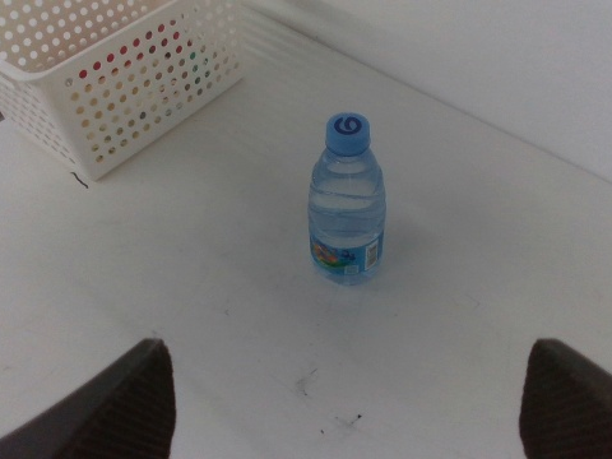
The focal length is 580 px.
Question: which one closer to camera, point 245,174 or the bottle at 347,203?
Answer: bottle at 347,203

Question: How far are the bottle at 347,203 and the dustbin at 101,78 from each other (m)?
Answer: 0.273

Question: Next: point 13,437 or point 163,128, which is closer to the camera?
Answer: point 13,437

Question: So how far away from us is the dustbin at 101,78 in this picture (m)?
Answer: 0.543

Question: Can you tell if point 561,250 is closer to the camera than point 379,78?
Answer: Yes

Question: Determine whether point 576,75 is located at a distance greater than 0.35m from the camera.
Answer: Yes

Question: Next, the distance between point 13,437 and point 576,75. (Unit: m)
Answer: 0.595

